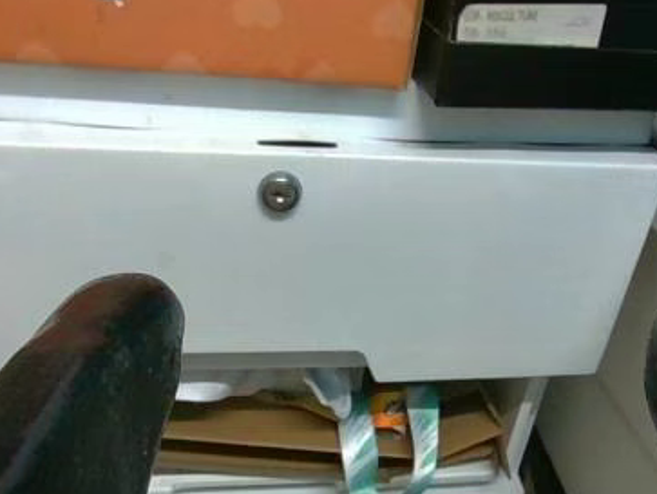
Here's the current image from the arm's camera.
Find the depth of the spot at pixel x=297, y=138. A rough figure will do. Don't use digits.
=> Thirty-seven centimetres
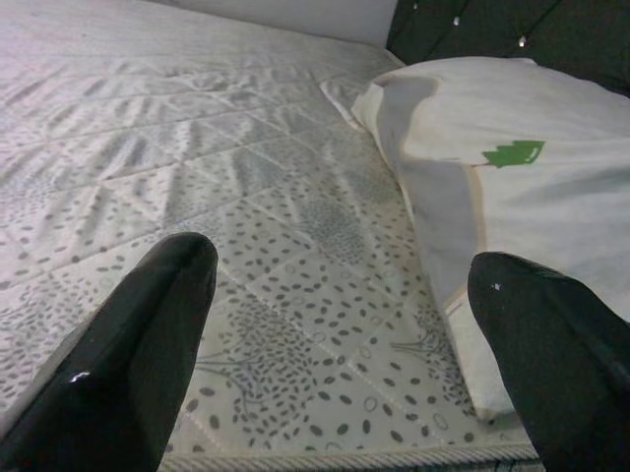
Find the depth of the spot at pixel x=330, y=176. A rough figure will do. Don't use digits.
=> Fifty-two centimetres
